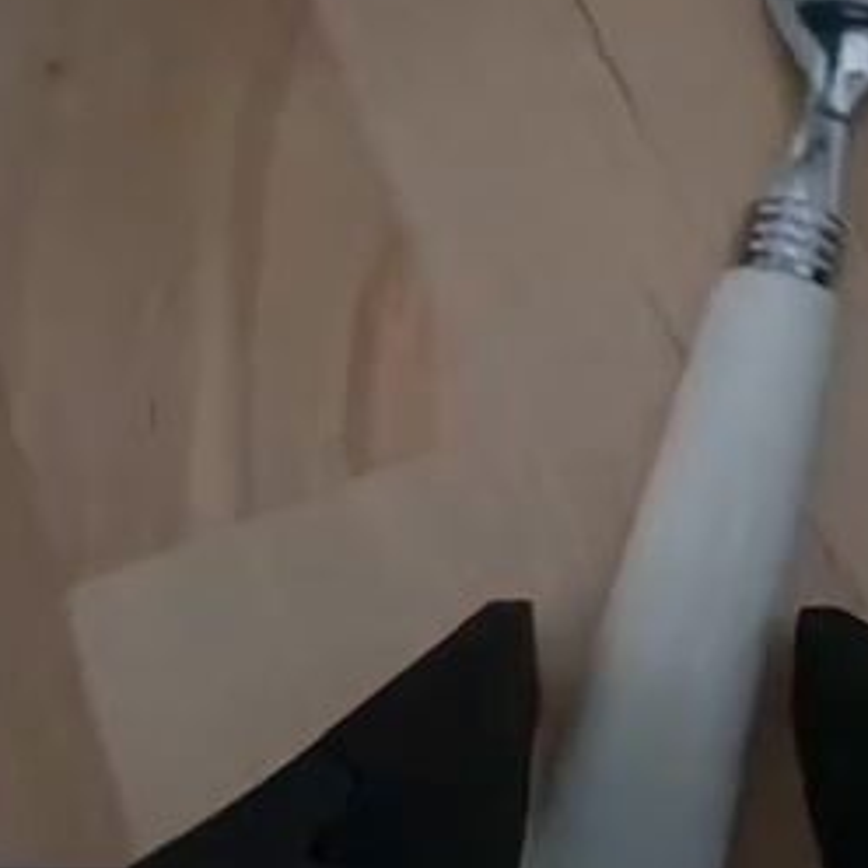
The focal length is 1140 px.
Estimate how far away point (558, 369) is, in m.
0.108
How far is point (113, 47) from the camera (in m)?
0.119
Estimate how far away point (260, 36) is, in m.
0.119
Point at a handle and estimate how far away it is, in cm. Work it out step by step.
Location: (628, 841)
Endpoints: (594, 671), (751, 706)
Apparent size = sqrt((751 - 594)^2 + (706 - 671)^2) = 161 px
Actual size: about 1.4 cm
Distance from the camera = focal length * actual size / apparent size = 1140 * 1.4 / 161 = 9.9 cm
